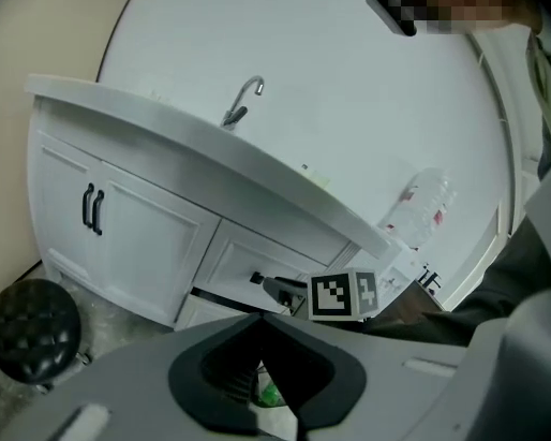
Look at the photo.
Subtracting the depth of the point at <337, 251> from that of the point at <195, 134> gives -174 mm.
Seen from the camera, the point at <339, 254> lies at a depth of 385 mm.
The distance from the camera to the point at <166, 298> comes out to 371 mm.
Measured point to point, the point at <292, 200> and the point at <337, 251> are 198 mm apart.
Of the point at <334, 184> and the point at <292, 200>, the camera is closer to the point at <292, 200>.
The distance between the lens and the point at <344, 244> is 372 mm.
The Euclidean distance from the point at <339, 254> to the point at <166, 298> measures 493 mm.
